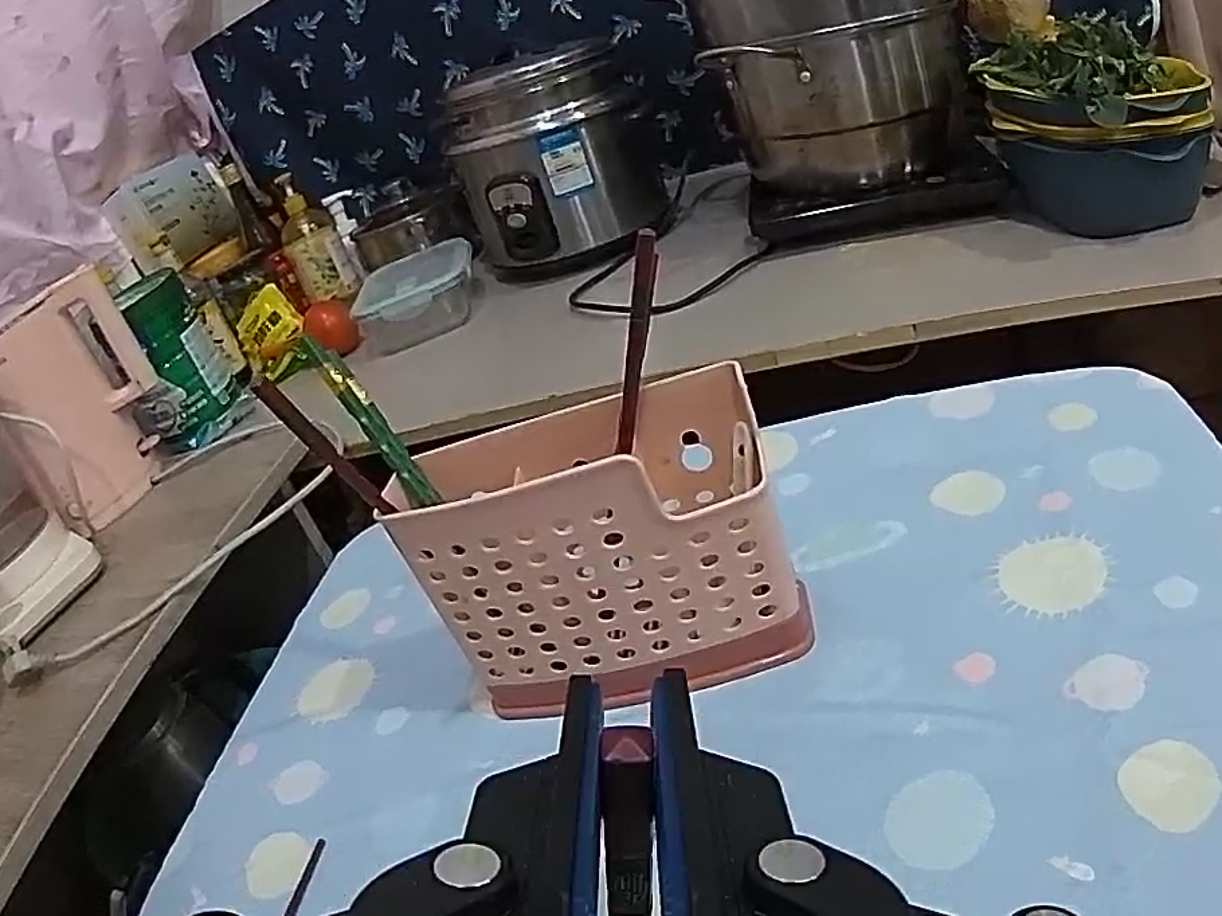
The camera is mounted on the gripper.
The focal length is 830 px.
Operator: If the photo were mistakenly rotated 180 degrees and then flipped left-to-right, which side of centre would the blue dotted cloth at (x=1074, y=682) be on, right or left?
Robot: right
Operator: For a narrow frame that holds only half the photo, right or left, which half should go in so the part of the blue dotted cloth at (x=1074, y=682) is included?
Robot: right
